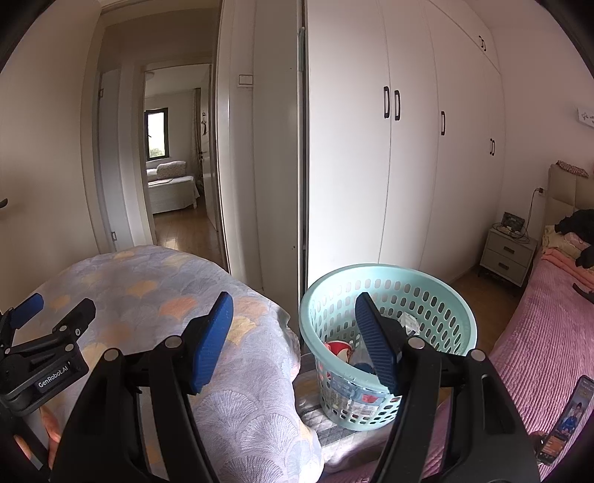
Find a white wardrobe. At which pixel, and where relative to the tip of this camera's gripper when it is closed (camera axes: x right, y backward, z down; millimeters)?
[408,148], offset (449, -656, -409)

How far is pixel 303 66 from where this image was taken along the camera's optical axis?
20.98 inches

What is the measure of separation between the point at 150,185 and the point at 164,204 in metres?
0.449

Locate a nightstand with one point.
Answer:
[509,256]

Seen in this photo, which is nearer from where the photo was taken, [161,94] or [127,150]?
[127,150]

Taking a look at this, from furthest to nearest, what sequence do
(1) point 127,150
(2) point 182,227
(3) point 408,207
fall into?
(2) point 182,227, (1) point 127,150, (3) point 408,207

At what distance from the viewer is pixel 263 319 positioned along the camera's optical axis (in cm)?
26.5

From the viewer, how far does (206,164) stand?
265.3 centimetres

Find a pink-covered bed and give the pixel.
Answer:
(538, 334)

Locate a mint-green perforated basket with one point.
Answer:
(438, 297)

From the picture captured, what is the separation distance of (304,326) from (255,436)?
0.515ft

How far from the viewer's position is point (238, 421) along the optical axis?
0.140 m

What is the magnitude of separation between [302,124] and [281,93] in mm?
204

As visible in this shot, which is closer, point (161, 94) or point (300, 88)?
point (300, 88)

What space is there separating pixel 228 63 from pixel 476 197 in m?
1.731

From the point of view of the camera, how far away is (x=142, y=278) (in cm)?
32.3

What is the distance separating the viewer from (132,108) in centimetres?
152.6

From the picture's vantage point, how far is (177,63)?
1.630 m

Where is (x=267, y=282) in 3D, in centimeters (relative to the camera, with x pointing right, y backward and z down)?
(-16.2, -128.2, 23.1)

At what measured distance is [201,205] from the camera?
3.691 meters

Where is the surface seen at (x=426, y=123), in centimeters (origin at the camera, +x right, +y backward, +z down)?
(56.3, -78.2, -51.0)

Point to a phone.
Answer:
(568, 415)
